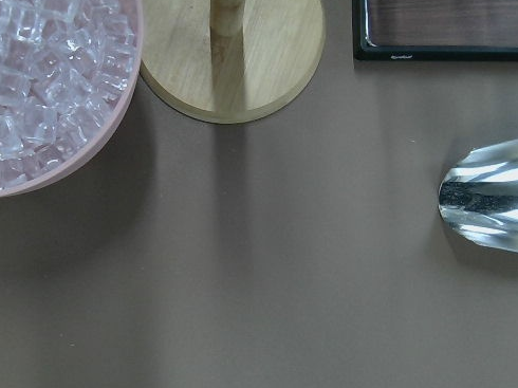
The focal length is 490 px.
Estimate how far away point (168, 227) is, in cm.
37.1
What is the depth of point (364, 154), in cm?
37.8
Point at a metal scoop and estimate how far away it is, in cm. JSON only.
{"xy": [499, 199], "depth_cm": 36.1}
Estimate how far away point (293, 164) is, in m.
0.38
